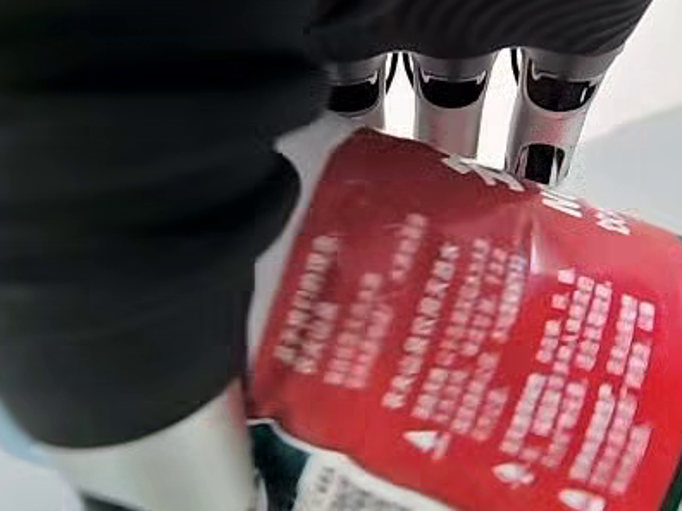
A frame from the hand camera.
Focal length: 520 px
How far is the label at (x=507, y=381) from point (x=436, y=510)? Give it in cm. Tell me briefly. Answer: Close to 2.6 cm.
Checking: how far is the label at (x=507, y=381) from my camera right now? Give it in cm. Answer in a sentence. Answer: I'd say 8.9 cm.
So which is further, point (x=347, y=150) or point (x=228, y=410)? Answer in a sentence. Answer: That's point (x=347, y=150).
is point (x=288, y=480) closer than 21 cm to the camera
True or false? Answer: true
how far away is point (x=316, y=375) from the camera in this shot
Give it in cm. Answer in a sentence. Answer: Its depth is about 9.1 cm.
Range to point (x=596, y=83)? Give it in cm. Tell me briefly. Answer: 10.5 cm or so.
